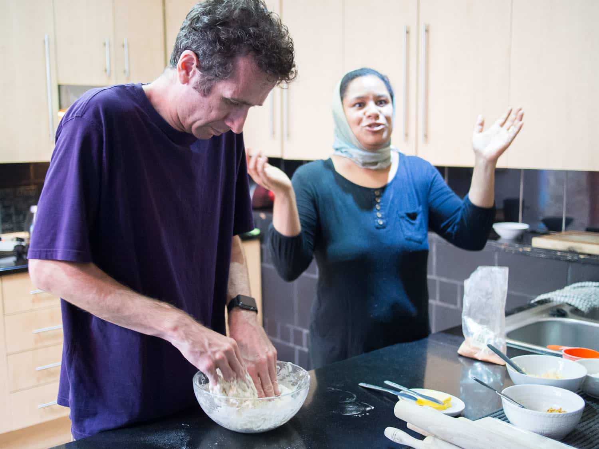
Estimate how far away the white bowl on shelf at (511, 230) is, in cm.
239.6
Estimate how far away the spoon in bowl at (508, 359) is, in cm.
131.2
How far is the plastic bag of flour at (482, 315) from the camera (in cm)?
151.9
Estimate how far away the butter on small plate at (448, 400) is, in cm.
120.9
